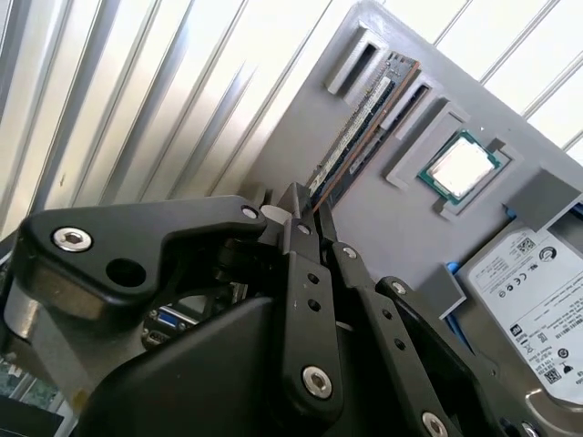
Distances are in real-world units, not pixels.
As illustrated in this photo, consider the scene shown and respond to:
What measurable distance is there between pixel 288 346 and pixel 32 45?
240 millimetres

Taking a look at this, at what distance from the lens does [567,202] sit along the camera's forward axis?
0.686 ft

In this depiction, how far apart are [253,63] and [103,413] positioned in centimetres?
20.0

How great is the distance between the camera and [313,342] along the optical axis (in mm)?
71

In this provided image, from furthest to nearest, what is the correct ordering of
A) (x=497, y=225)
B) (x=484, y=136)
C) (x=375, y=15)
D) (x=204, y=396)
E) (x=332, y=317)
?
(x=497, y=225) → (x=484, y=136) → (x=375, y=15) → (x=332, y=317) → (x=204, y=396)

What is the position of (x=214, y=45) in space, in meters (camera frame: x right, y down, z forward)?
(-0.044, -0.099, 0.206)

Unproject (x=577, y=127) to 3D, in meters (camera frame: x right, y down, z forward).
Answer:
(0.184, -0.058, 0.228)

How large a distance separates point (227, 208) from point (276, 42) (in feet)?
0.458

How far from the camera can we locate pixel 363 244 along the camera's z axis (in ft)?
0.872

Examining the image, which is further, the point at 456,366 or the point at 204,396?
the point at 456,366

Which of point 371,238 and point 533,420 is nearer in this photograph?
point 533,420

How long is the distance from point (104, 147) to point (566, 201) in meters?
0.288

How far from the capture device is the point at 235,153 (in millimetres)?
237

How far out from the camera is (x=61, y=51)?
0.209 m

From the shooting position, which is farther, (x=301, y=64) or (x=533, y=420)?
(x=301, y=64)

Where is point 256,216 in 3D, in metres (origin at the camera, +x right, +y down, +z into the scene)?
(-0.011, 0.000, 0.112)

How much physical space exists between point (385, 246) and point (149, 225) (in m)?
0.214

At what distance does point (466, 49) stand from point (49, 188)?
0.938ft

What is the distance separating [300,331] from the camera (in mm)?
72

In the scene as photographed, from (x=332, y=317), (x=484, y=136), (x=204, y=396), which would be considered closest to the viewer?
(x=204, y=396)

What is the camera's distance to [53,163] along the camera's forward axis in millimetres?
242

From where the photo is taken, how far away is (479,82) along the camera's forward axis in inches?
8.32

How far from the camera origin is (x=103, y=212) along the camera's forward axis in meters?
0.076
